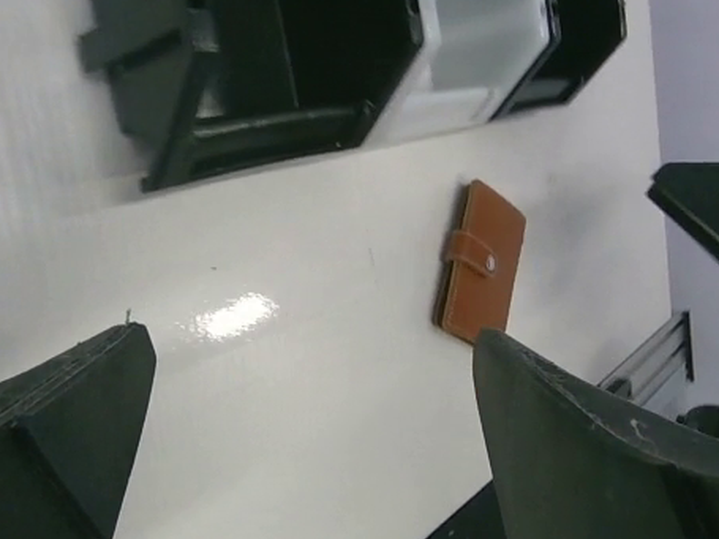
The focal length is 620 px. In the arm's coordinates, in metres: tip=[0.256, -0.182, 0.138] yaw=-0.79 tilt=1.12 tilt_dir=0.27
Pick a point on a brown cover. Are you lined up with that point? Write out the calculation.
Brown cover: at (484, 245)
Where the gripper would land if it went straight down: (79, 308)
Gap right in the picture: about 0.264 m
Gap up in the picture: about 0.033 m
Picture right, in the arm's axes = (cos(yaw), sin(yaw)) = (cos(-0.79), sin(-0.79)) = (0.704, -0.710)
Picture up, in the arm's axes = (-sin(yaw), cos(yaw)) = (0.710, 0.704)
Move = gap right * picture right + gap up * picture up = 0.264 * (0.704, -0.710) + 0.033 * (0.710, 0.704) = (0.209, -0.164) m
Target = tip + move = (0.256, -0.182) + (0.209, -0.164) = (0.465, -0.346) m
Length of the move = sqrt(0.209^2 + (-0.164)^2) = 0.266 m
Lined up (within 0.02 m)? 0.266 >= 0.02, so no
